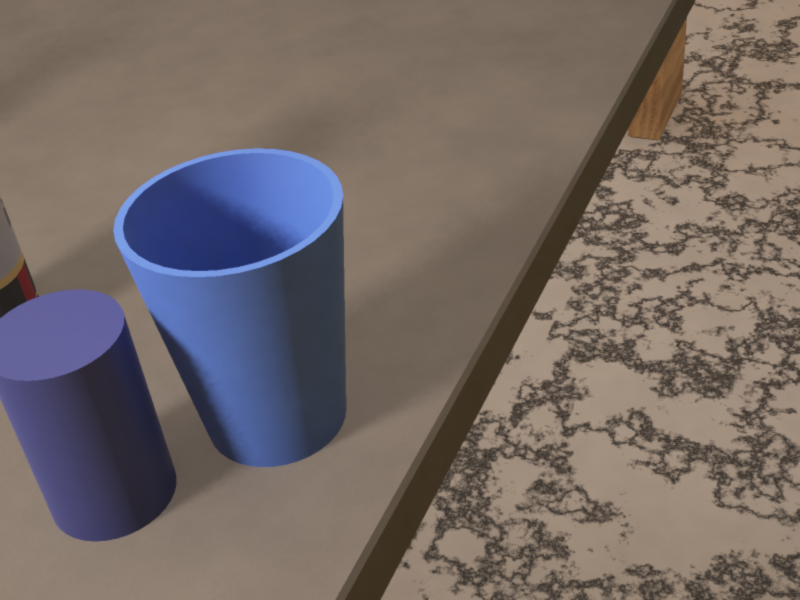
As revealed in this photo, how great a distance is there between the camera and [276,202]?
39.2 cm

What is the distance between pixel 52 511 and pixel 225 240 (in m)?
0.112

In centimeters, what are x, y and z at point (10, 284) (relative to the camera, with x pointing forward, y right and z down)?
(44.4, -15.8, -0.6)

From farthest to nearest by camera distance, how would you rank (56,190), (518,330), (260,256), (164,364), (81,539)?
(56,190), (518,330), (164,364), (260,256), (81,539)

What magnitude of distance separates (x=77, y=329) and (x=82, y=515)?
0.066 m

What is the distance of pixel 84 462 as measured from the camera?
352 mm

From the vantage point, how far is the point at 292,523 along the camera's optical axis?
1.221ft

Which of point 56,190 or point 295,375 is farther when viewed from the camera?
point 56,190

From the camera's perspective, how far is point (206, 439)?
409 mm

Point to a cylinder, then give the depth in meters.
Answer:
(84, 414), 0.341 meters

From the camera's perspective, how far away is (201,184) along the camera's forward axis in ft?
1.268

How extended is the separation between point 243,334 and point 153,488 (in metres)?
0.070

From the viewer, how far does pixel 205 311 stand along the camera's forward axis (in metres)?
0.339

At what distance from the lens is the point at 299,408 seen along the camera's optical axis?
377mm

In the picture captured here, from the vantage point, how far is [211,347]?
35.1 cm

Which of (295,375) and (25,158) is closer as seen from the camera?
(295,375)

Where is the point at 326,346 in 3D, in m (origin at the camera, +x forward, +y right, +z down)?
(0.370, -0.025, 0.016)

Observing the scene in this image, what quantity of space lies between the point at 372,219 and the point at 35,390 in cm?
21.7
